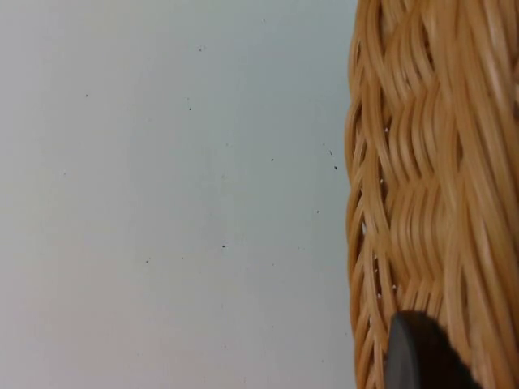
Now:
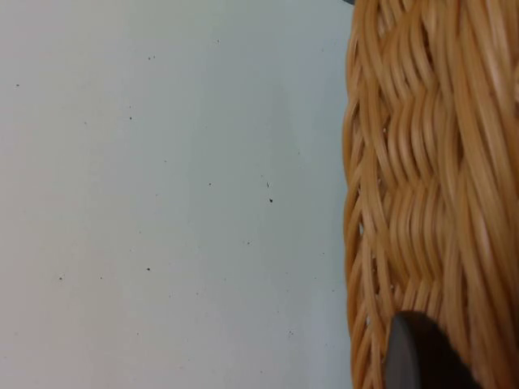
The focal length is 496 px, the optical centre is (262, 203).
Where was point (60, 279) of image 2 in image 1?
[147, 257]
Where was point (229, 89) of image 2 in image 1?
[281, 59]
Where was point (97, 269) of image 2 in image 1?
[179, 245]
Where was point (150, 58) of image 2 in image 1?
[201, 42]
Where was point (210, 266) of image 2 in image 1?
[283, 232]
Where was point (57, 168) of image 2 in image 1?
[132, 159]
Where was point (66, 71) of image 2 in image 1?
[127, 69]
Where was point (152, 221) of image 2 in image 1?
[222, 196]
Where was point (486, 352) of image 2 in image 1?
on the gripper
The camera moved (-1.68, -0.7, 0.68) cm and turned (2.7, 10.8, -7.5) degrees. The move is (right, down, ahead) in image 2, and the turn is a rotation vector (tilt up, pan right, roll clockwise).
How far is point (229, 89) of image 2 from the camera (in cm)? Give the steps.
In image 1: (281, 59)
Lens distortion: small
Without the rotation = (281, 59) rotated by (-2.7, -10.8, 7.5) degrees = (205, 81)
Shift in x = 205 - 229 = -24 px
Pixels from centre = 205 - 262 = -57 px
Depth = (focal length * move right - pixels from centre * move ahead) / shift = (496 * (-1.68) - (-57) * 0.68) / (-24) = (-833.28 - (-38.76)) / (-24) = -794.52 / (-24) = 33.1 cm
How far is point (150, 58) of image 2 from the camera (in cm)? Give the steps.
In image 1: (201, 42)
Lens distortion: small
Without the rotation = (201, 42) rotated by (-2.7, -10.8, 7.5) degrees = (126, 49)
Shift in x = 126 - 150 = -24 px
Pixels from centre = 126 - 262 = -136 px
Depth = (focal length * move right - pixels from centre * move ahead) / shift = (496 * (-1.68) - (-136) * 0.68) / (-24) = (-833.28 - (-92.48)) / (-24) = -740.8 / (-24) = 30.9 cm
